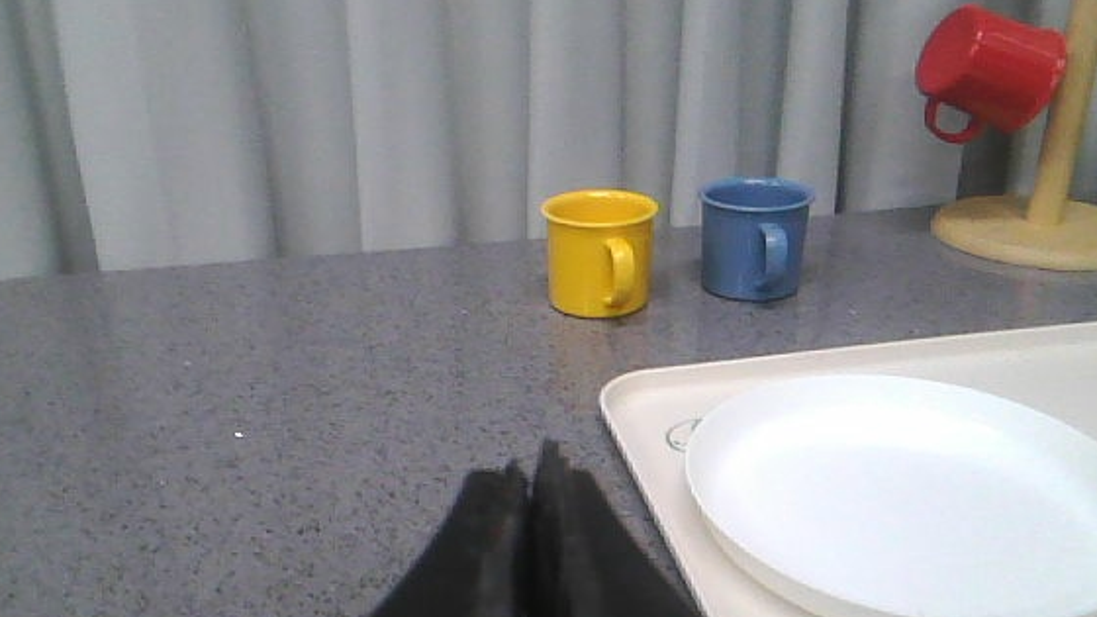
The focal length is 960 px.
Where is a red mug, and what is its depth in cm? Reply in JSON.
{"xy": [992, 65], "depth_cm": 66.5}
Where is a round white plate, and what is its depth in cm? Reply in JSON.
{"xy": [921, 512], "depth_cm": 42.2}
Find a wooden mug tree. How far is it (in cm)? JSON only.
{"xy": [1049, 232], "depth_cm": 73.5}
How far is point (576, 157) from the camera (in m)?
0.79
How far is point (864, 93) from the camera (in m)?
0.82
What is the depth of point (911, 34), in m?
0.80
